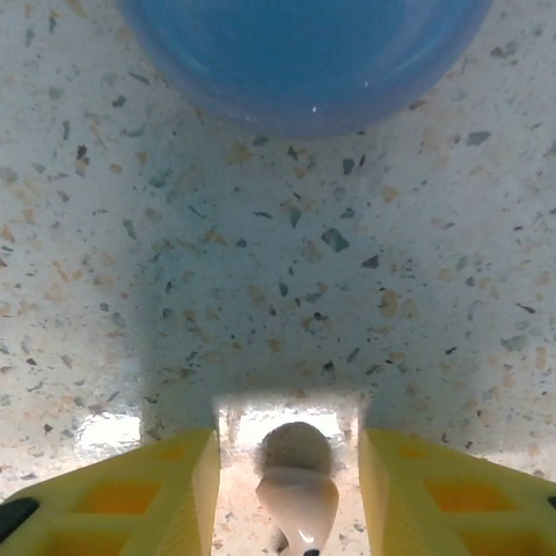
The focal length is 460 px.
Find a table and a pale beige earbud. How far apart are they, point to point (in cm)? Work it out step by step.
Table: pixel (512, 301), depth ≈ 8.3 cm
Pale beige earbud: pixel (299, 500), depth ≈ 8.7 cm
Difference in the image plane ≈ 5.5 cm
Depth difference = 8.7 − 8.3 = 0.4 cm
Distance = √(difference in the image plane² + depth difference²) = √(5.5² + 0.4²) = 5.5 cm
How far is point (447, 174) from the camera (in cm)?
7.5
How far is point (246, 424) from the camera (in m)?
0.092
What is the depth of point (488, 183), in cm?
7.6
